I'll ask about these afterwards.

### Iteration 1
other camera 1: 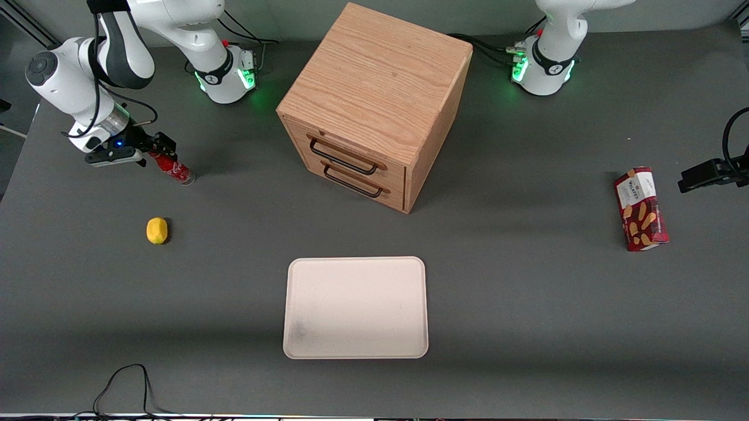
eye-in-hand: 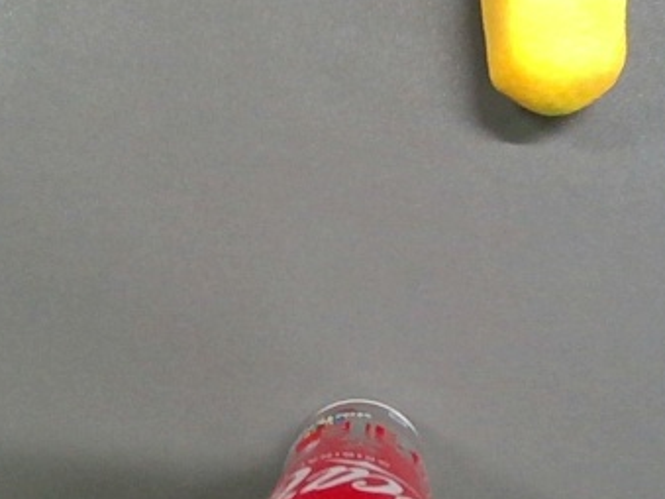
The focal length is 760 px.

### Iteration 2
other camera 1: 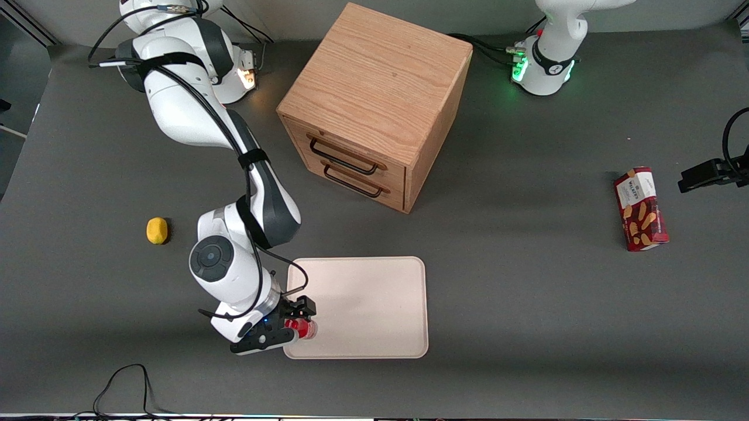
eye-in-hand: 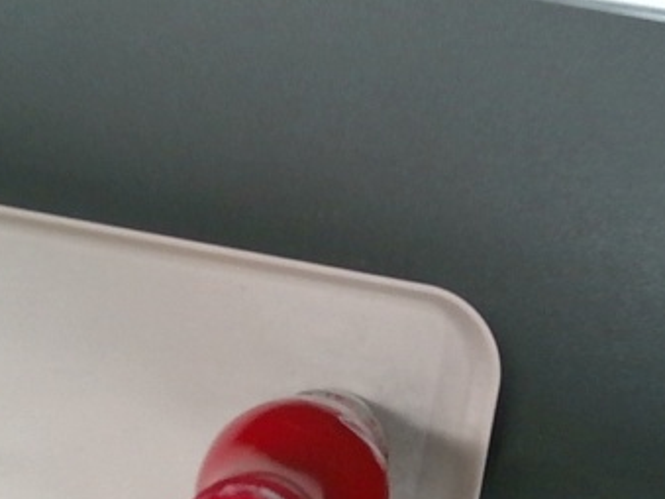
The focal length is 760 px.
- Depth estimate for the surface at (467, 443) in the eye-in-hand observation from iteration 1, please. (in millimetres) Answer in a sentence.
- It's 288 mm away.
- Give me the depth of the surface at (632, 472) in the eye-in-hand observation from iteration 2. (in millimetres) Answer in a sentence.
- It's 300 mm away.

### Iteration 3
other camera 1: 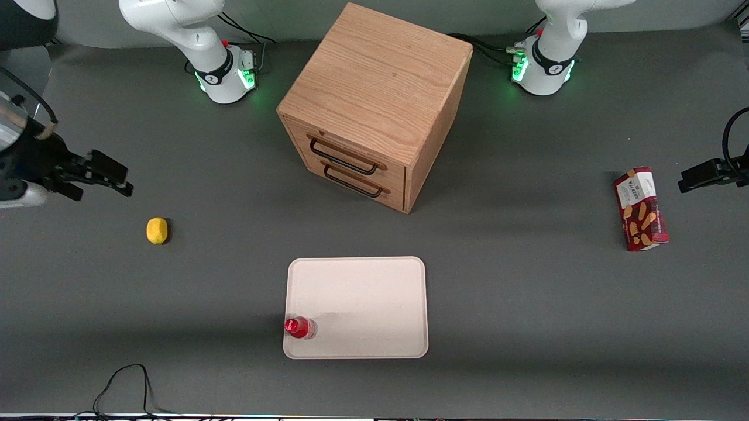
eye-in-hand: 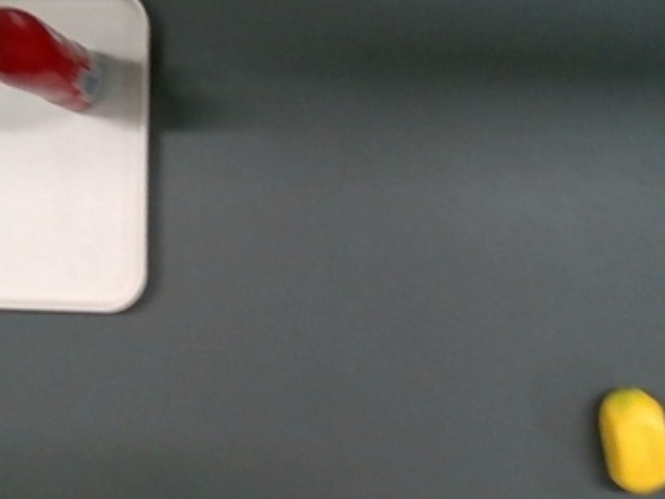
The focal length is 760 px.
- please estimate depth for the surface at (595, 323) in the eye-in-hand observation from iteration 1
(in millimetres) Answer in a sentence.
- That's 286 mm.
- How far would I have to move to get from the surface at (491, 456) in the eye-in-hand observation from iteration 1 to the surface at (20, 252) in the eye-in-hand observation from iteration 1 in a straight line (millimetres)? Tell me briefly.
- Close to 201 mm.
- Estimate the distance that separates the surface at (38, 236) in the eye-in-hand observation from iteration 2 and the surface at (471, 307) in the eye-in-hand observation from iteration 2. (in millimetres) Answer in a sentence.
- The distance is about 188 mm.
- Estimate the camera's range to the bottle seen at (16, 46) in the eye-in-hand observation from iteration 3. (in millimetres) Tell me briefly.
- About 504 mm from the camera.
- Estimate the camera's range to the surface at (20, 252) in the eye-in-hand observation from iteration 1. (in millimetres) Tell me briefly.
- Close to 297 mm.
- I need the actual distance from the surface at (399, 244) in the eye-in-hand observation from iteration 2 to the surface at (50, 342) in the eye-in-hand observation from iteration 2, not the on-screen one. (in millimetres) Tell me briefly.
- Approximately 155 mm.
